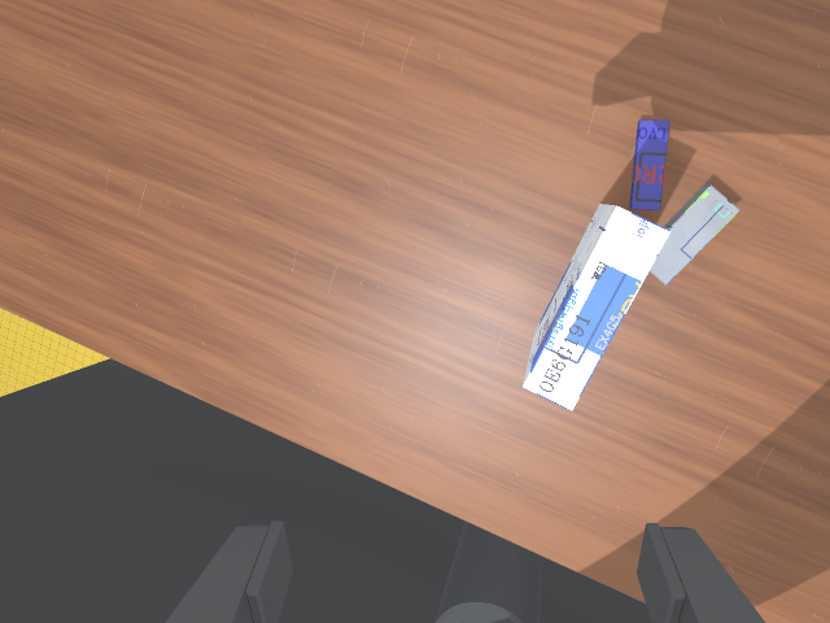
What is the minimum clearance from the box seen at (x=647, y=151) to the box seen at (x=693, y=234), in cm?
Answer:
1 cm.
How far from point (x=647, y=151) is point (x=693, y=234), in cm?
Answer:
6 cm.
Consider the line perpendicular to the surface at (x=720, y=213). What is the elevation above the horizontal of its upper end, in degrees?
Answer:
90°.
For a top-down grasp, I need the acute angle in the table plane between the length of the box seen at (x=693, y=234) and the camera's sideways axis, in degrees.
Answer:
51°.
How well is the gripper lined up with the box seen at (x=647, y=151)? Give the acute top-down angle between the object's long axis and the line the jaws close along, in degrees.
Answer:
87°.
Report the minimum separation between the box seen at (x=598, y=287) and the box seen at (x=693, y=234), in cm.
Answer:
1 cm.
